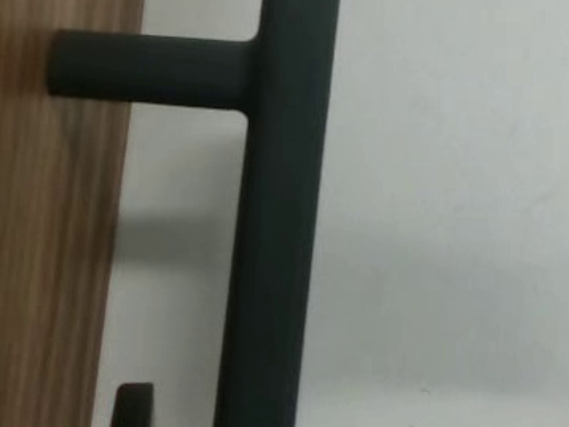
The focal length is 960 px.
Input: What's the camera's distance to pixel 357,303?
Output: 263 mm, roughly.
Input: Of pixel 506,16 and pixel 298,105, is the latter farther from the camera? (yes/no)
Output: no
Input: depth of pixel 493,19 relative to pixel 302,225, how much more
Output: 68 mm.
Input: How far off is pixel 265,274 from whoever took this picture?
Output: Maybe 203 mm.
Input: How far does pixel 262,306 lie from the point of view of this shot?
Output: Approximately 202 mm.
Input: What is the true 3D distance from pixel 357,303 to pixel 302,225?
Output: My estimate is 64 mm.
